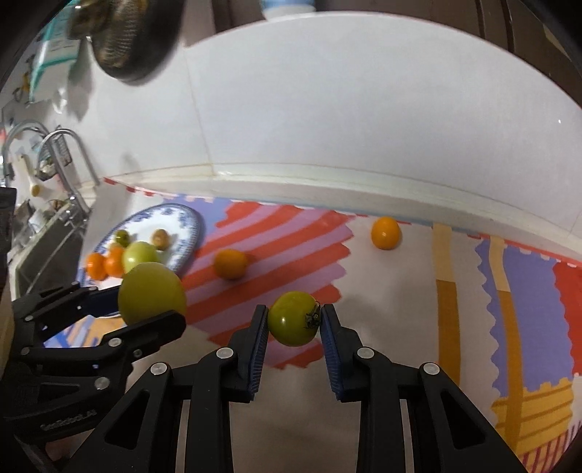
* **the small green tomato @ (x=294, y=318) depth estimate:** 10.4 centimeters
* **measured depth of the spot at (x=150, y=309):** 11.1 centimeters
* **depth at the spot at (x=172, y=180):** 33.3 centimeters
* **depth of the spot at (x=336, y=106):** 19.5 centimeters
* **nearest pick (the spot at (x=296, y=318), the spot at (x=367, y=110)):** The spot at (x=296, y=318)
